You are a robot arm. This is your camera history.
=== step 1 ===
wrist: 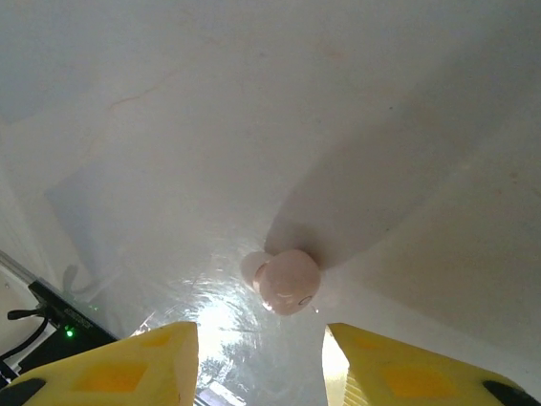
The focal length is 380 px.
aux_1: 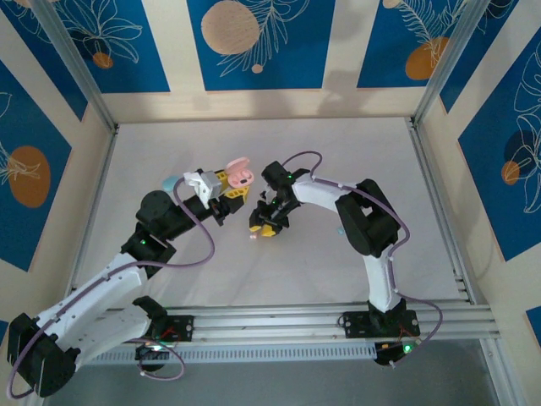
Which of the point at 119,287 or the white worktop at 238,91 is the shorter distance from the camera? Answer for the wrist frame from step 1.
the white worktop at 238,91
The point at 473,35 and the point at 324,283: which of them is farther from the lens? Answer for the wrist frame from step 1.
the point at 324,283
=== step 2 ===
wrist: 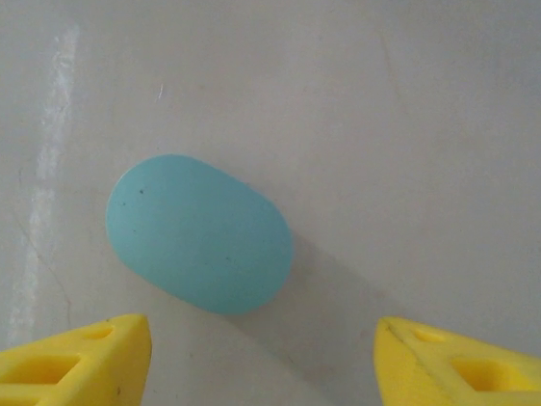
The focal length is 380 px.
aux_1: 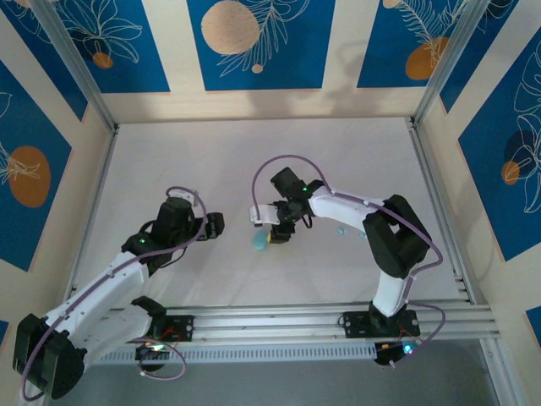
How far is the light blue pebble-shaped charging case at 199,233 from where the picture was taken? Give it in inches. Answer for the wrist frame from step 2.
about 4.5 inches
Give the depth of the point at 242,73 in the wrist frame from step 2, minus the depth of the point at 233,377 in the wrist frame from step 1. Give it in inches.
-2.7 inches
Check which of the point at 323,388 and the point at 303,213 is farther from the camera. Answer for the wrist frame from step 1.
the point at 323,388
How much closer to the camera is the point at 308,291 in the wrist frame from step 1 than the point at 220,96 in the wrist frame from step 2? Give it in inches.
1.6 inches
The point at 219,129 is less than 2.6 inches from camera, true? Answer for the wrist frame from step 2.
no
